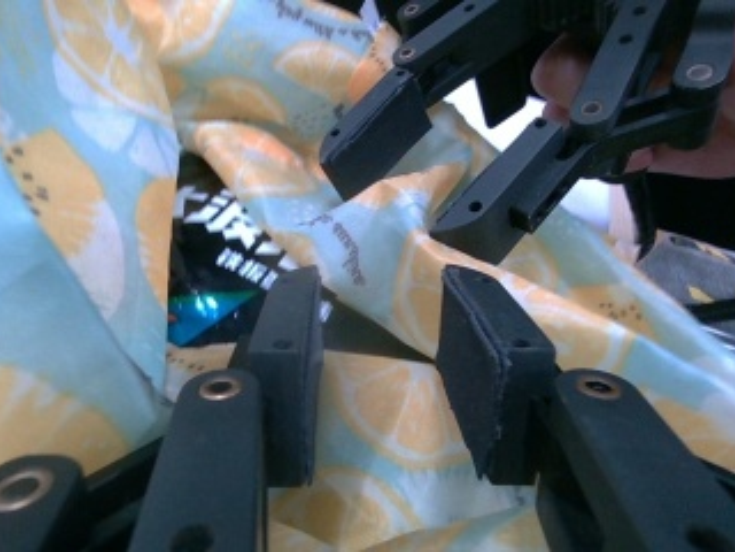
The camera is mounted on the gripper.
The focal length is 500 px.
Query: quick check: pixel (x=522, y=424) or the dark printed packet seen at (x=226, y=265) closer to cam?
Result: pixel (x=522, y=424)
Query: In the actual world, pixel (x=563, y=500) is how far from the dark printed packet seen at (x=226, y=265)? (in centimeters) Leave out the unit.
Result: 8.7
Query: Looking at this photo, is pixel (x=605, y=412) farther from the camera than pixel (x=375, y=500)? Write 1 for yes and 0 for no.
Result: 0
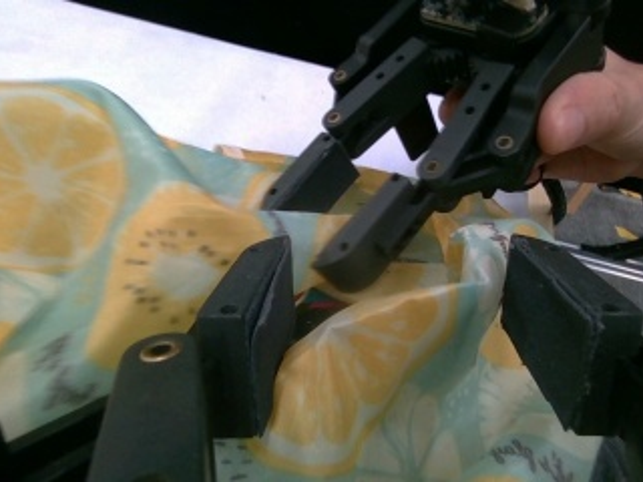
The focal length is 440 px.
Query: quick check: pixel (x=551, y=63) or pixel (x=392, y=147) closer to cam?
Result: pixel (x=551, y=63)
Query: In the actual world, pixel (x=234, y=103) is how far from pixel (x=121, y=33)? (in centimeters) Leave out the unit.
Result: 14.6
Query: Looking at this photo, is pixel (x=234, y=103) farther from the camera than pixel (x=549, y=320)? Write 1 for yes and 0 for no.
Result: 1
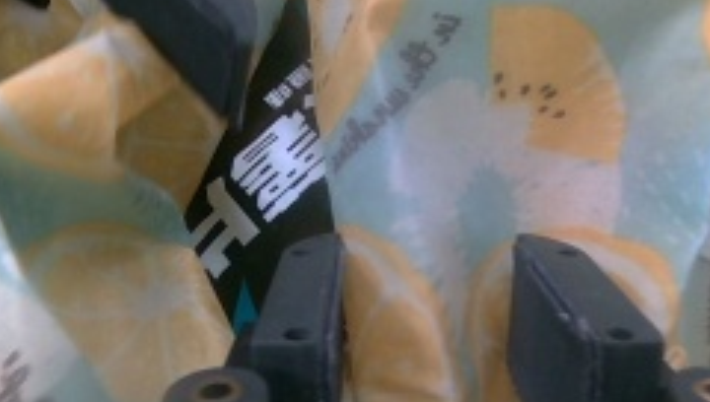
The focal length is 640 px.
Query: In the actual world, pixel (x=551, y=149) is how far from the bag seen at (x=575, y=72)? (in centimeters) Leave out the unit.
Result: 1.6
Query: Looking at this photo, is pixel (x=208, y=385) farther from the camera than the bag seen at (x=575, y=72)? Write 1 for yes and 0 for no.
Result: 0
